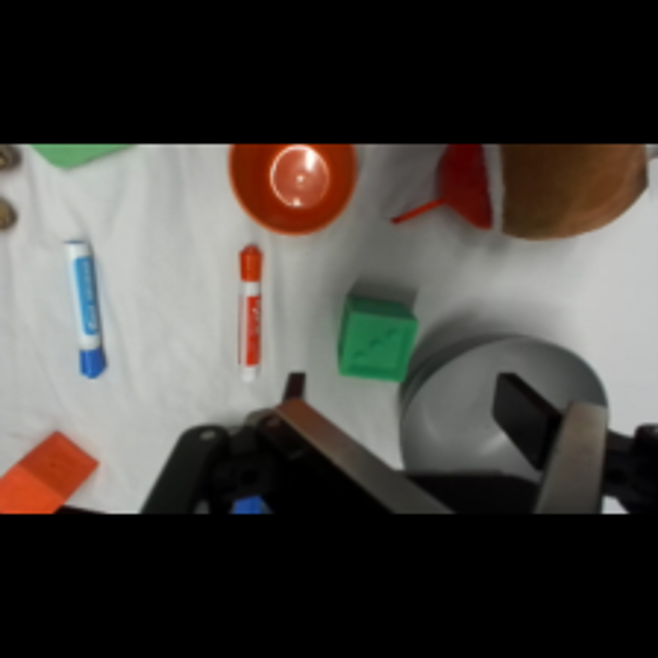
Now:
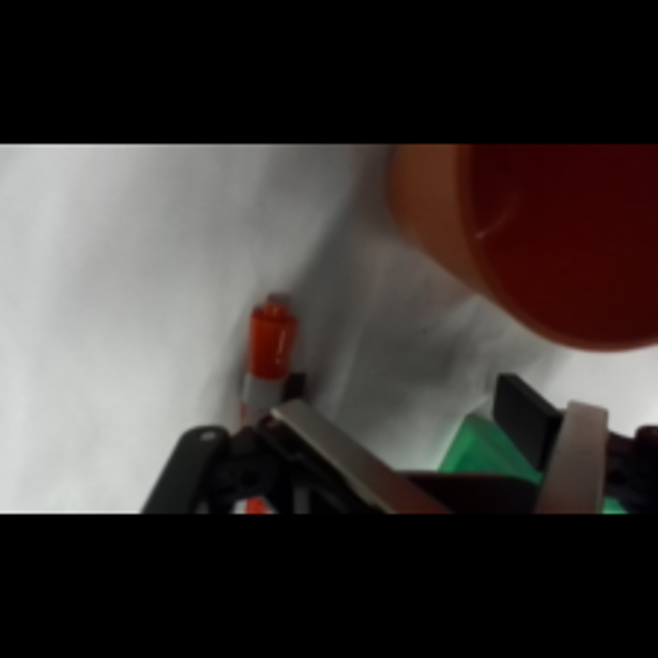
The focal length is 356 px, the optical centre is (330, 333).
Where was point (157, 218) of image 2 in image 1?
[173, 227]
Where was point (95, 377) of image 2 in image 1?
[164, 301]
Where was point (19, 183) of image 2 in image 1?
[122, 225]
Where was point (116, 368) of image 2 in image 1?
[171, 296]
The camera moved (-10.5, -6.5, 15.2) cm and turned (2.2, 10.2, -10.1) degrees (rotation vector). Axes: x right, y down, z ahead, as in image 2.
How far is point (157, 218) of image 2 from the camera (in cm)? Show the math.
Match in image 1: (173, 227)
Lens distortion: small
Corrected for the turn = (173, 227) rotated by (-2.2, -10.2, 10.1) degrees = (116, 198)
Disparity in x = 116 - 157 = -41 px
Pixels from centre = 116 - 330 = -214 px
Depth = (focal length · move right - pixels from centre · move ahead) / disparity = (356 · (-10.5) - (-214) · 15.2) / (-41) = (-3738 - (-3252.8)) / (-41) = -485.2 / (-41) = 11.8 cm
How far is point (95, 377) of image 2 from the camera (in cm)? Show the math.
Match in image 1: (164, 301)
Lens distortion: small
Corrected for the turn = (164, 301) rotated by (-2.2, -10.2, 10.1) degrees = (88, 275)
Disparity in y = 275 - 377 = -102 px
Pixels from centre = 275 - 333 = -58 px
Depth = (focal length · move down - pixels from centre · move ahead) / disparity = (356 · (-6.5) - (-58) · 15.2) / (-102) = (-2314 - (-881.6)) / (-102) = -1432.4 / (-102) = 14.0 cm
